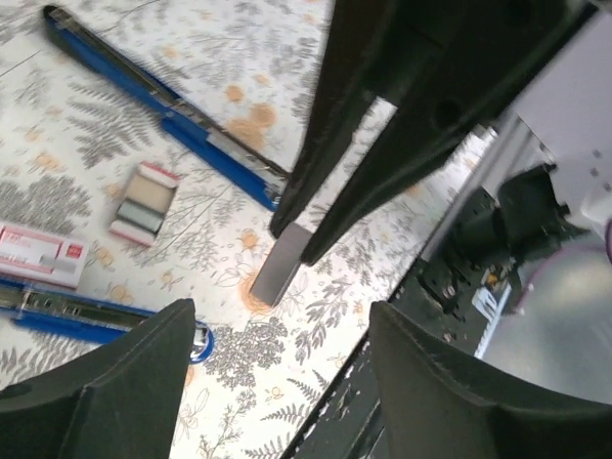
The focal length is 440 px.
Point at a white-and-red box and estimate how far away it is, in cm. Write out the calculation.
Location: (29, 253)
Edges: (29, 278), (40, 230)
Size in the image = √((40 - 29)² + (278 - 230)²) = 49 px
True size ≈ 3.8 cm
Depth = focal length × true size / size in the image = 440 × 3.8 / 49 = 34.1 cm
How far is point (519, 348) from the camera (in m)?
0.545
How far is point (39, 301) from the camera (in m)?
0.313
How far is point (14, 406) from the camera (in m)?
0.060
